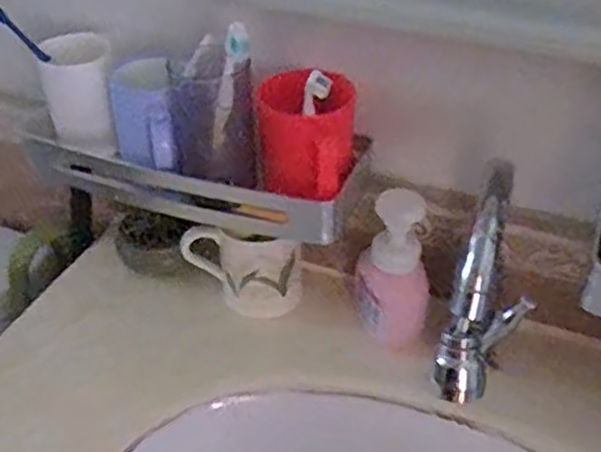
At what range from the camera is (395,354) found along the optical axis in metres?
0.681

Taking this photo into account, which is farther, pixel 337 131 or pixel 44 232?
pixel 44 232

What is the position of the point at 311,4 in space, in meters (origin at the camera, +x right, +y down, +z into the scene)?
(0.009, -0.188, 0.609)

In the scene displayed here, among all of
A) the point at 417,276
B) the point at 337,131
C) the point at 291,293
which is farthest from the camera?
the point at 291,293

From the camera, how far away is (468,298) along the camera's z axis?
45.1cm

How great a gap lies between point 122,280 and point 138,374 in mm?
101

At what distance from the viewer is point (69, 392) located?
0.673 meters

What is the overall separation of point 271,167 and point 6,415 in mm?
327

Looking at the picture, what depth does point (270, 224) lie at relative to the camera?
24.41 inches

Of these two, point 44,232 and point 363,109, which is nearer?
point 363,109

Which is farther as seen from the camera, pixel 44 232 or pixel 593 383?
pixel 44 232

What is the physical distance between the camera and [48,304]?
0.725 meters

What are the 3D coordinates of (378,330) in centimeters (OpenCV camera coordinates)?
(7.4, 9.8, 67.8)

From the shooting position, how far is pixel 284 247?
689 millimetres

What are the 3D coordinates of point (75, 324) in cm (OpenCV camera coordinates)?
(-22.0, 9.6, 70.7)

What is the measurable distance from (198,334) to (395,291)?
0.200 metres

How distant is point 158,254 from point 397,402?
28.2 cm

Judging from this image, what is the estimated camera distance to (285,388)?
0.688 meters

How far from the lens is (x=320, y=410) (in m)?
0.693

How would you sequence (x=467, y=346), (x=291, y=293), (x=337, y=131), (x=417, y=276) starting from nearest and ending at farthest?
(x=467, y=346)
(x=337, y=131)
(x=417, y=276)
(x=291, y=293)

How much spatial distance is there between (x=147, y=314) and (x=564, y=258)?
1.320ft

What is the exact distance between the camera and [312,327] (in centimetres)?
71.0

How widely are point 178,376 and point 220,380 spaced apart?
0.040 meters
